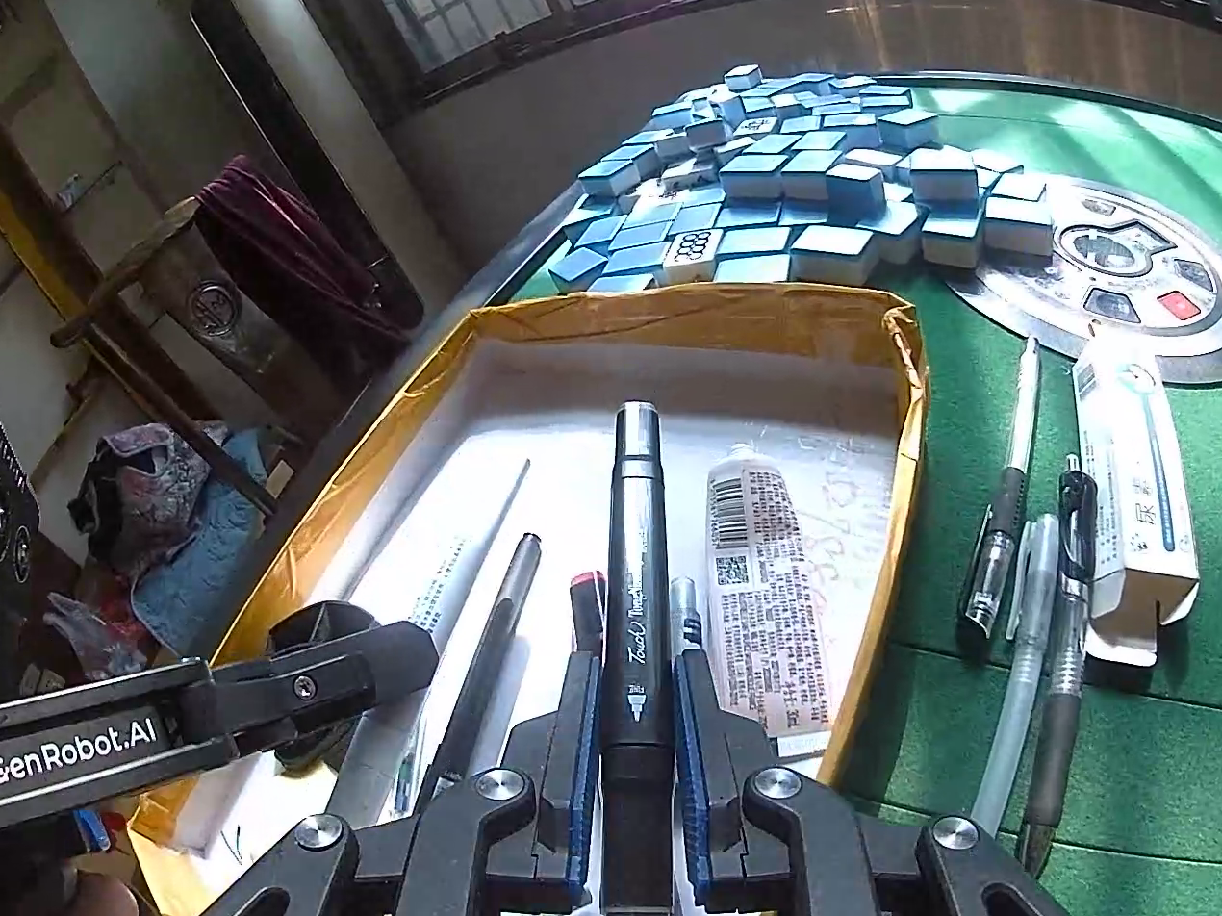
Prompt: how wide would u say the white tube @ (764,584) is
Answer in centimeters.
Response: 3.2

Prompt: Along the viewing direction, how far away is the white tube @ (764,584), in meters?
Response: 0.173

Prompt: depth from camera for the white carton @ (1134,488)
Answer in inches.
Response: 5.6

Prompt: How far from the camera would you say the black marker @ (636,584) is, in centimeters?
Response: 13.3

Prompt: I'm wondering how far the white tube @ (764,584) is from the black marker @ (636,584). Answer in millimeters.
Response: 56

